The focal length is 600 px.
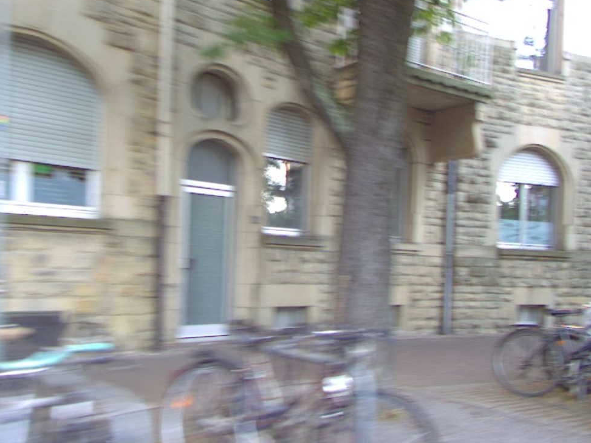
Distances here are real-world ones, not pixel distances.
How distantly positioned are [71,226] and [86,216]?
22cm

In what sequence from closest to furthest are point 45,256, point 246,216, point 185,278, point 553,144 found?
point 45,256 < point 185,278 < point 246,216 < point 553,144

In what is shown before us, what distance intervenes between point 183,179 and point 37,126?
211 centimetres

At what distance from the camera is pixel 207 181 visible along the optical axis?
8.90m

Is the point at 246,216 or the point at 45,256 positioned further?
the point at 246,216

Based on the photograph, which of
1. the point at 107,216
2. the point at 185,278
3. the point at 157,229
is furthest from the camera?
the point at 185,278

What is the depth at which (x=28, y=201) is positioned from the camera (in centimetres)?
692

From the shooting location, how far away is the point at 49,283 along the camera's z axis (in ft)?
22.2

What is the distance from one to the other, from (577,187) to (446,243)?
3.47 meters

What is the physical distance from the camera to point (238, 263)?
9.29 m

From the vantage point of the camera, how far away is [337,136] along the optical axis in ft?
19.5

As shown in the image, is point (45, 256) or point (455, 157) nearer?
point (45, 256)

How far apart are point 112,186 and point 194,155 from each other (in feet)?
5.30

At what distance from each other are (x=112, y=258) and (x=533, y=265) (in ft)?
29.4

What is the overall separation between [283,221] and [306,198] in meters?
0.61

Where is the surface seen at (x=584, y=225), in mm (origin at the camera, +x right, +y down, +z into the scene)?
(5901, 130, 13774)

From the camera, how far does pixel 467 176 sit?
12.2m

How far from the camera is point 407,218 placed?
11.8 metres

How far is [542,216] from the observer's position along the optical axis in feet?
46.4

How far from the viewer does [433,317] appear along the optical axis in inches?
467

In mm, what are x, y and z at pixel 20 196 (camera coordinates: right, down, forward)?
(-3290, -310, 6871)

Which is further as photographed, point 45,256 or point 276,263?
point 276,263

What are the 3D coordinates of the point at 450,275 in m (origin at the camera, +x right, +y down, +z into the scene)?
(2.87, 1.00, 12.06)
